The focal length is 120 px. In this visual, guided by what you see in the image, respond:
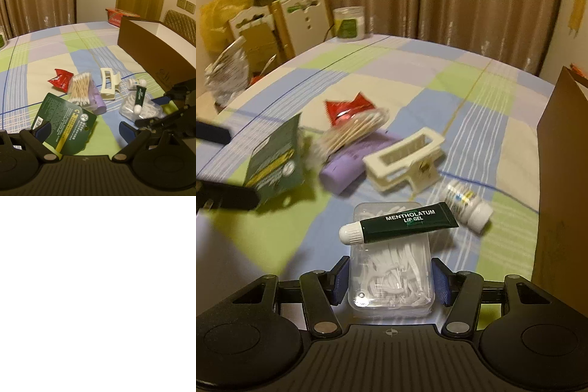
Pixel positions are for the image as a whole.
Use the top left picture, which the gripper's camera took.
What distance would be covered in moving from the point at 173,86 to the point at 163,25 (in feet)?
1.287

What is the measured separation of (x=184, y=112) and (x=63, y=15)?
1.518 meters

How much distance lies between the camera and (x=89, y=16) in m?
0.947

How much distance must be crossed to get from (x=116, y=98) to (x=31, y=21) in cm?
141.2

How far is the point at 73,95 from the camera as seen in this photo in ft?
0.796

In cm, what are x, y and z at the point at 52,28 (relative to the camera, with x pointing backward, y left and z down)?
(-50.4, 22.2, -35.7)

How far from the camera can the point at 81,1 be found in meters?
0.951

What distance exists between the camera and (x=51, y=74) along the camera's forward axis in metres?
0.304

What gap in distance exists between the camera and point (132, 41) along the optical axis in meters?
0.356

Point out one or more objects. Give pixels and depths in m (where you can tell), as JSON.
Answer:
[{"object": "red packet", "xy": [60, 80], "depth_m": 0.264}, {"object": "dark green printed card", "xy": [65, 125], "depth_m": 0.200}, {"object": "padded chair", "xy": [187, 28]}, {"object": "tall brown cardboard box", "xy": [160, 55], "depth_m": 0.276}, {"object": "red container", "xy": [116, 17], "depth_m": 0.514}, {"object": "purple roll", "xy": [99, 102], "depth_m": 0.231}]

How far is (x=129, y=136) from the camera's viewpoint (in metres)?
0.115

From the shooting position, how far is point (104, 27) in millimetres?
547

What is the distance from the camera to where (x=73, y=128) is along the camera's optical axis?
199mm

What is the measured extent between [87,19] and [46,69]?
0.985m

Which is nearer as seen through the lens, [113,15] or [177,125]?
[177,125]

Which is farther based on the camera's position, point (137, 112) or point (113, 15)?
point (113, 15)

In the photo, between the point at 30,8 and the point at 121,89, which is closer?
the point at 121,89

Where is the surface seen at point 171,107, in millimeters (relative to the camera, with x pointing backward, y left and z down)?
(-274, -195, 26)
